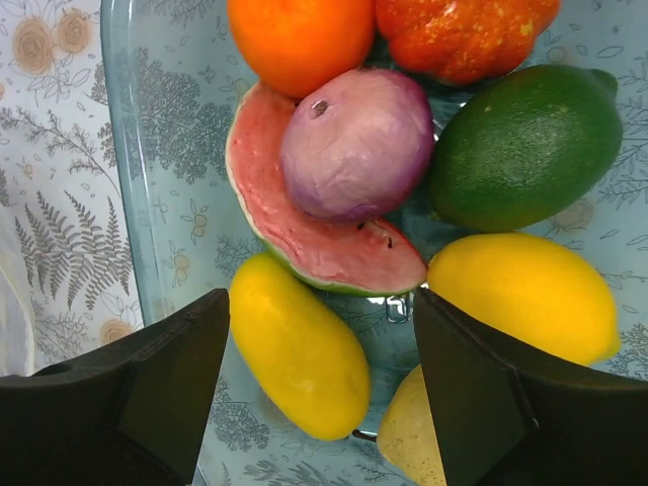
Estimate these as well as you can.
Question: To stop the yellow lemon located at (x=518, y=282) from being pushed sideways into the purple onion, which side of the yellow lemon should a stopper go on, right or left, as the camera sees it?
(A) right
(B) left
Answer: B

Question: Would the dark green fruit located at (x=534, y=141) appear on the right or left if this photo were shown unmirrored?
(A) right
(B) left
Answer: A

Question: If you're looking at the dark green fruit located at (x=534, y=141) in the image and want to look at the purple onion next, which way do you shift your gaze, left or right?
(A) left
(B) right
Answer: A

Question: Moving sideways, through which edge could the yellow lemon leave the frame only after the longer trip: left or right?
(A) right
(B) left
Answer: B

